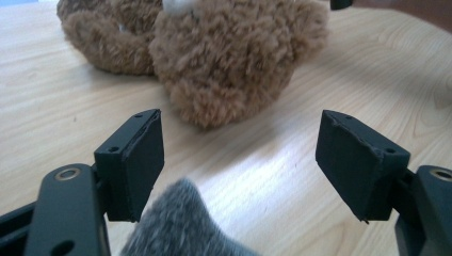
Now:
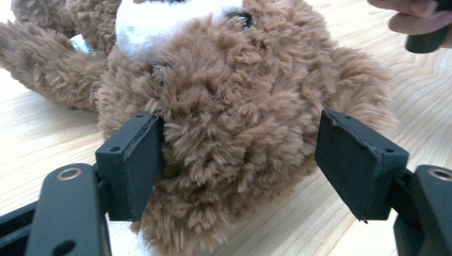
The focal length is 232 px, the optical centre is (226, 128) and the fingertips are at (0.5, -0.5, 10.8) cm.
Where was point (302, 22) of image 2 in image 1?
out of view
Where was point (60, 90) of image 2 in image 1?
[115, 56]
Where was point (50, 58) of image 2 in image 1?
[109, 34]
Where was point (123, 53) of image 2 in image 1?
[170, 11]
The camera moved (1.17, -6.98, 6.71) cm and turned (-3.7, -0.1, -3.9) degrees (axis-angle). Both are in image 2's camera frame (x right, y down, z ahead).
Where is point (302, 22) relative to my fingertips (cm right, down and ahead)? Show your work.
In image 1: out of view, so can't triangulate
Depth by eye ≈ 10.0 cm
Right of the camera = (x - centre x) × depth / focal length = (302 - 226) × 10.0 / 232 = 3.3 cm
Down from the camera = (y - centre y) × depth / focal length = (22 - 128) × 10.0 / 232 = -4.6 cm
From the fingertips = (right, down, depth) - fingertips = (3.3, -4.6, 10.0) - (0.5, -0.5, 10.8) = (2.8, -4.1, -0.8) cm
Between the fingers? no
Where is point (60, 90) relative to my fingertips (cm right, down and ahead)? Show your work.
In image 1: (115, 56)
Lens distortion: small
Without the rotation = (115, 56) rotated by (3.7, 0.1, 3.9) degrees = (119, 32)
Disparity in x = 119 - 60 = 59 px
Pixels from centre = 119 - 226 = -107 px
Depth = (focal length × move right - pixels from centre × move ahead) / disparity = (232 × 1.17 - (-107) × 6.71) / 59 = (271.44 - (-717.97)) / 59 = 989.41 / 59 = 16.8 cm
Right of the camera = (x - centre x) × depth / focal length = (60 - 226) × 16.8 / 232 = -12.0 cm
Down from the camera = (y - centre y) × depth / focal length = (90 - 128) × 16.8 / 232 = -2.8 cm
From the fingertips = (right, down, depth) - fingertips = (-12.0, -2.8, 16.8) - (0.5, -0.5, 10.8) = (-12.5, -2.3, 6.0) cm
Between the fingers? no
